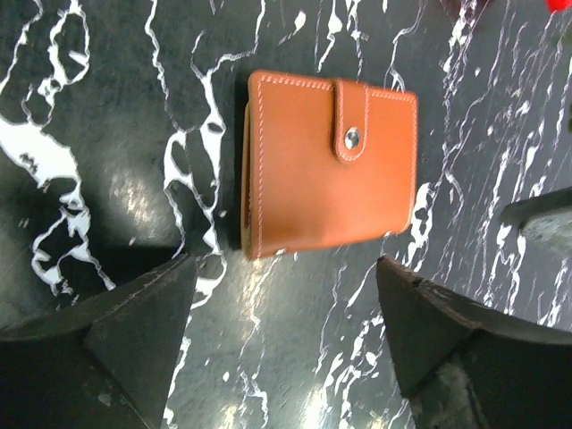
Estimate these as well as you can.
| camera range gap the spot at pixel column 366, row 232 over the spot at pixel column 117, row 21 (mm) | 69 |
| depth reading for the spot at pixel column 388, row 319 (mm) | 126 |
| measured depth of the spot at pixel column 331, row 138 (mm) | 165 |
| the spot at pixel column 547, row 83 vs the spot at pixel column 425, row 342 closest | spot at pixel column 425, row 342 |
